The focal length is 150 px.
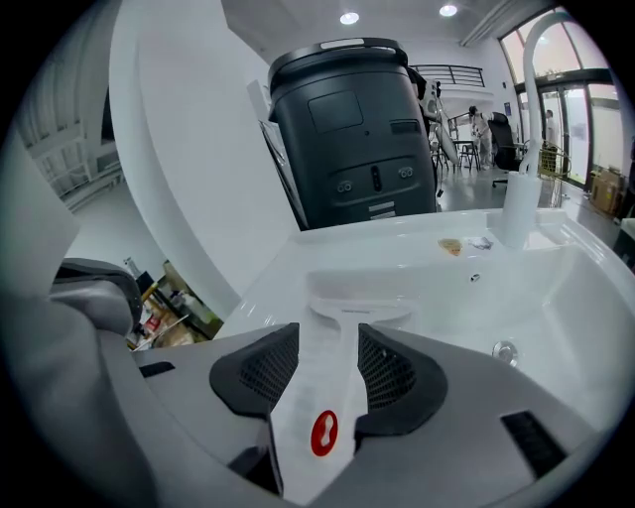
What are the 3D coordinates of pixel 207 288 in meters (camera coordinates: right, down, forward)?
(-0.217, 0.068, 0.237)

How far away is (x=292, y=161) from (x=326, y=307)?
50.7cm

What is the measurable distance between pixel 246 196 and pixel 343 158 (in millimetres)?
354

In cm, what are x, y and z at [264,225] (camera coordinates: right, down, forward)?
(-11.5, -5.1, 27.7)

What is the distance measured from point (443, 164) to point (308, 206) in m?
4.07

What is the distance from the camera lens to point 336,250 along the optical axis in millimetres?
280

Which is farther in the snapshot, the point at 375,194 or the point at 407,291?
the point at 375,194

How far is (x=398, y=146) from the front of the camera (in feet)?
1.35

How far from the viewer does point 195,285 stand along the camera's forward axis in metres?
0.26

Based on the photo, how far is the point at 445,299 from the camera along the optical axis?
17.9 centimetres

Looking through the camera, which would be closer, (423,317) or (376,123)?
(423,317)

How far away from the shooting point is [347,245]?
28.2 centimetres

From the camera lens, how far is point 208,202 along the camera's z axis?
0.565 ft

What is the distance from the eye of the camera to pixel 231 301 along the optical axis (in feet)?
0.76

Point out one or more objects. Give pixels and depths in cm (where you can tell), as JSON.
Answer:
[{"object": "handle", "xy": [329, 378]}, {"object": "tall black bin", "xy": [352, 140], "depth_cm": 40.7}]

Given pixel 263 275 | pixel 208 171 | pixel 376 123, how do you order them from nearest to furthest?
pixel 208 171 < pixel 263 275 < pixel 376 123

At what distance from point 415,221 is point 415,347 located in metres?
0.25

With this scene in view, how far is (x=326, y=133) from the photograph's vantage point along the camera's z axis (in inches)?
15.80
